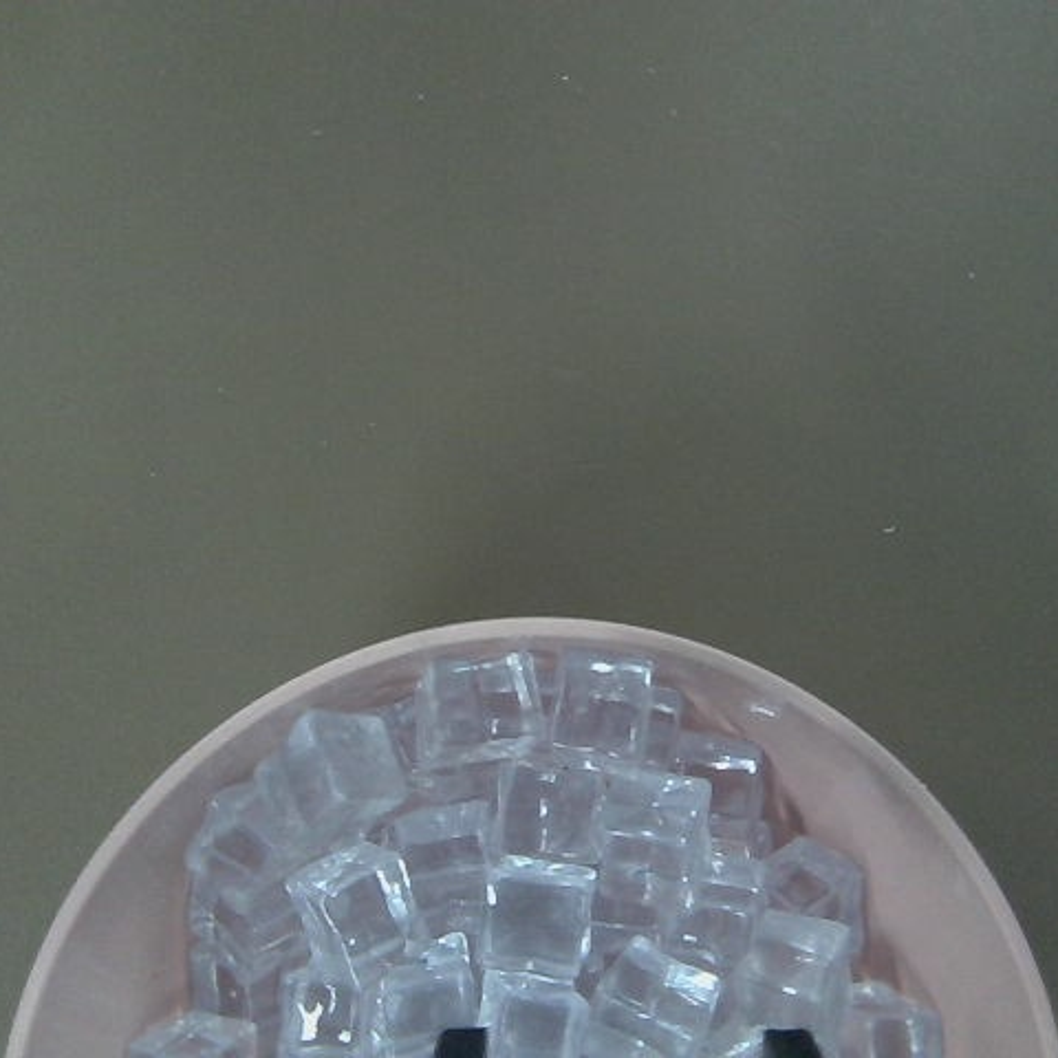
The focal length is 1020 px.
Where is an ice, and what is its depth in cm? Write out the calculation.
Position in the image: (541, 902)
Endpoints: (532, 971), (545, 863)
Apparent size = √((545 − 532)² + (971 − 863)²) = 109 px
Real size ≈ 2.3 cm
Distance from the camera = focal length × real size / apparent size = 1020 × 2.3 / 109 = 21.5 cm
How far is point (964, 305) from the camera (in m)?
0.304
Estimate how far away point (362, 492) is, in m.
0.296
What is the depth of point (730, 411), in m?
0.300
